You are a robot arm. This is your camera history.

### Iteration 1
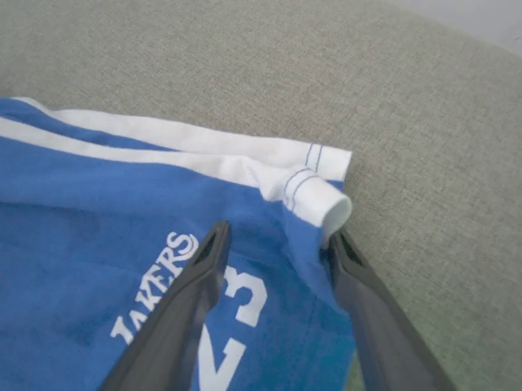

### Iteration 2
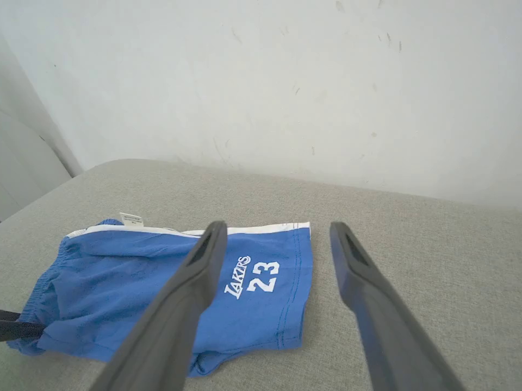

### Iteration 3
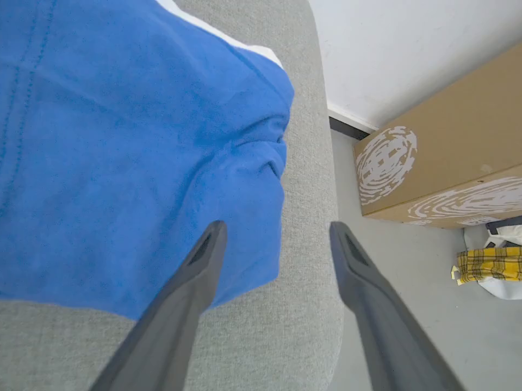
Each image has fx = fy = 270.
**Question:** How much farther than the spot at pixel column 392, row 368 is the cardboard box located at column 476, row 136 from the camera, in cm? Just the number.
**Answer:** 47.1

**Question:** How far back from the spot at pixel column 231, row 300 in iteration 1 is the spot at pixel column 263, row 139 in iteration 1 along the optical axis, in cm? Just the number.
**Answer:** 3.2

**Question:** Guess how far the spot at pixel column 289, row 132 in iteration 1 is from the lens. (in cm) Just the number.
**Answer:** 14.6

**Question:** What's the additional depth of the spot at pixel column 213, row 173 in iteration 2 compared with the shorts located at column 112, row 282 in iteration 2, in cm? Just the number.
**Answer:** 25.4

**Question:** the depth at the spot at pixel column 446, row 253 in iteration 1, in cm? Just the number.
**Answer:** 11.3

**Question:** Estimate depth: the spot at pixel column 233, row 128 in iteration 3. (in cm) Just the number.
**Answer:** 15.4

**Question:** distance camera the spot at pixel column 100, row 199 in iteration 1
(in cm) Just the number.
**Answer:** 12.8

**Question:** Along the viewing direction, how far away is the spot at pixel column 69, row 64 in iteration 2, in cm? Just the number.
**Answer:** 79.3

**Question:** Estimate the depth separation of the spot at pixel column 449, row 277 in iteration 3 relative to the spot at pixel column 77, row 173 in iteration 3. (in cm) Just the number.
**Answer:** 79.1

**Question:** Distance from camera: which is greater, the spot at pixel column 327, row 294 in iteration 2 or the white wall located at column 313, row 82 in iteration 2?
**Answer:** white wall located at column 313, row 82 in iteration 2

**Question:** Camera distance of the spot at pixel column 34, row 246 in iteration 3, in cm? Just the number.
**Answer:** 10.0

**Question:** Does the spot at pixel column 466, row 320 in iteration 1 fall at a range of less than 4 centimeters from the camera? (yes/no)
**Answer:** no

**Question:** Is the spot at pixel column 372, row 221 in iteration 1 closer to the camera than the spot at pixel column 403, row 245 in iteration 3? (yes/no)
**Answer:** yes

